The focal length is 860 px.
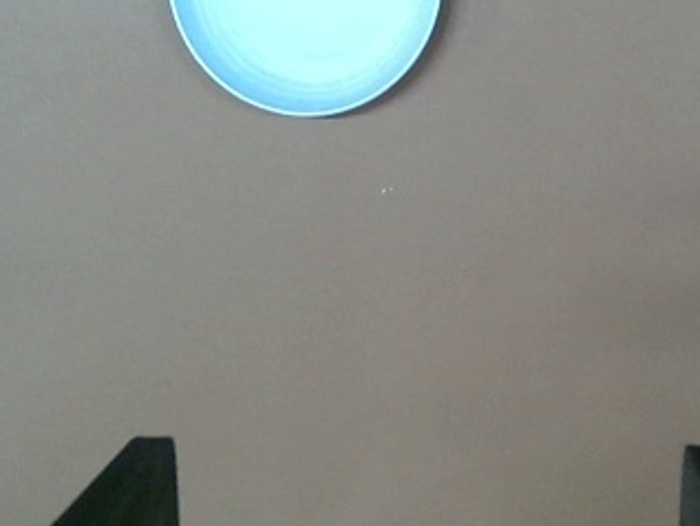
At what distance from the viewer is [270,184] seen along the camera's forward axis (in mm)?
670

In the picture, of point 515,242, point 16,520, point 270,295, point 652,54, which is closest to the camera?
point 652,54

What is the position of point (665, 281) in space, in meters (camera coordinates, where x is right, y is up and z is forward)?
(0.238, -0.015, 0.626)

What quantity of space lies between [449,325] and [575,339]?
0.320 feet

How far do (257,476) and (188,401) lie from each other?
0.083 meters

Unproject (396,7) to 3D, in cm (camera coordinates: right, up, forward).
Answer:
(3.3, 18.4, 60.7)

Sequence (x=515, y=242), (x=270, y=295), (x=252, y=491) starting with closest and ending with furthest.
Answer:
(x=515, y=242)
(x=270, y=295)
(x=252, y=491)

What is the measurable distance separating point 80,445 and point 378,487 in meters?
0.248

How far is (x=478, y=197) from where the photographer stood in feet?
2.096

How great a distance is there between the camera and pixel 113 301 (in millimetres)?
721

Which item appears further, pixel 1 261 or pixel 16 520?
pixel 16 520

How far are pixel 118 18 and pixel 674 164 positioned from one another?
43.2 cm

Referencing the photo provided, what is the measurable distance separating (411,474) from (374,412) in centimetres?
5.9

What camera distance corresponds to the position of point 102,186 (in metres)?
0.699

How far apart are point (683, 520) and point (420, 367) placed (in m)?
0.535

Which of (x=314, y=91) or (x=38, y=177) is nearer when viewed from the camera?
(x=314, y=91)

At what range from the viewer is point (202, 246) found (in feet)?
2.278

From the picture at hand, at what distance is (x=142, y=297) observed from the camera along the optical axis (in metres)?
0.715

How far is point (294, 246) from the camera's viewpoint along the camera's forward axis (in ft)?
2.226

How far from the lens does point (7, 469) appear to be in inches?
30.67

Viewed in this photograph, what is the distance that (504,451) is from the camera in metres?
0.686

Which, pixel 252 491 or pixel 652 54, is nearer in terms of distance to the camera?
pixel 652 54

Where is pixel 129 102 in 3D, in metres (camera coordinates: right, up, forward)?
(-0.166, 0.124, 0.677)
